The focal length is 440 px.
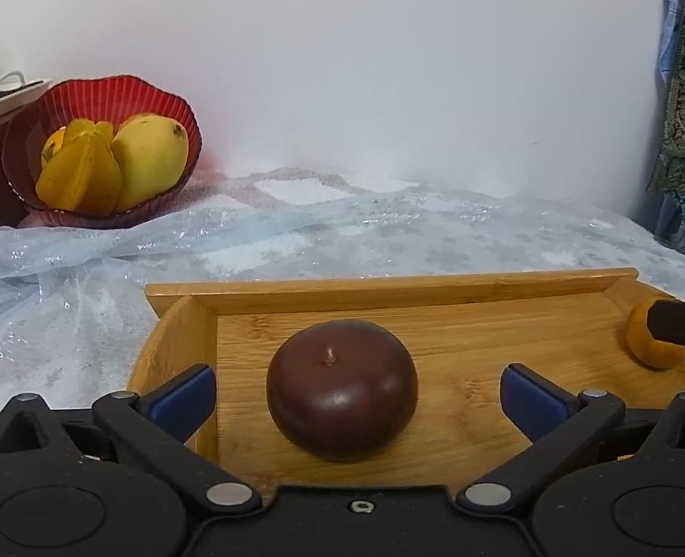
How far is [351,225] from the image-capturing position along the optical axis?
404 mm

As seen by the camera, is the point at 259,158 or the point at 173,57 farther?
the point at 259,158

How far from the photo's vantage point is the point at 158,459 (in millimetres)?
70

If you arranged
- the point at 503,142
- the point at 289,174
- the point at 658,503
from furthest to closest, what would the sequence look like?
the point at 503,142 > the point at 289,174 > the point at 658,503

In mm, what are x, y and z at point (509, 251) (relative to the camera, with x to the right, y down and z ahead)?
(158, -25, 396)

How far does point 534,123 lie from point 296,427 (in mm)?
577

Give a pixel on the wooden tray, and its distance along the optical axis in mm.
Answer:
[482,301], 294 mm

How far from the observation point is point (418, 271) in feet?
1.135

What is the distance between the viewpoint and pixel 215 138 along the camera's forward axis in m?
0.544

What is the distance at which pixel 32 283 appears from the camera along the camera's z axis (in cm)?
26.6

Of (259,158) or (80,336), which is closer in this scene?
(80,336)

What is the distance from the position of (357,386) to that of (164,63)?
1.635ft

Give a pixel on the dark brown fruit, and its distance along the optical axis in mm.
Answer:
(341,388), 168 mm

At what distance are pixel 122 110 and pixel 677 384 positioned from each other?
59.2 centimetres

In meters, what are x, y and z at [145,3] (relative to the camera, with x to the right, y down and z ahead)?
(-0.252, -0.339, 0.433)

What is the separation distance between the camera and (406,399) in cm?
17.9

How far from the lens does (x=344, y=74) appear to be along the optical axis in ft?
1.698

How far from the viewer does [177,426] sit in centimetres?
10.8

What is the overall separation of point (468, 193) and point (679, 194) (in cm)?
34.1
